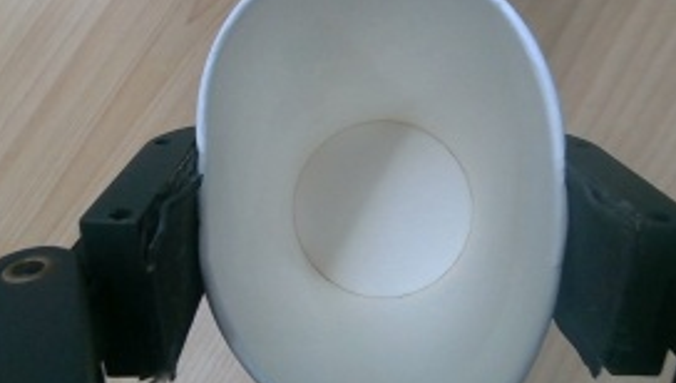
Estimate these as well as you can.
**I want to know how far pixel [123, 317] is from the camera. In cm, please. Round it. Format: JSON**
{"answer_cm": 8}

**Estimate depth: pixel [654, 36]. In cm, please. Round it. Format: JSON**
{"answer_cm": 23}

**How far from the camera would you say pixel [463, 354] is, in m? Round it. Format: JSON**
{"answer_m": 0.10}

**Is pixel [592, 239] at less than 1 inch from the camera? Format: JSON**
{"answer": false}

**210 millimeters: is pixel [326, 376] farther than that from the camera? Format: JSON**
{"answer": false}

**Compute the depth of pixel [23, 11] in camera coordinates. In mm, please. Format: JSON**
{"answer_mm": 283}

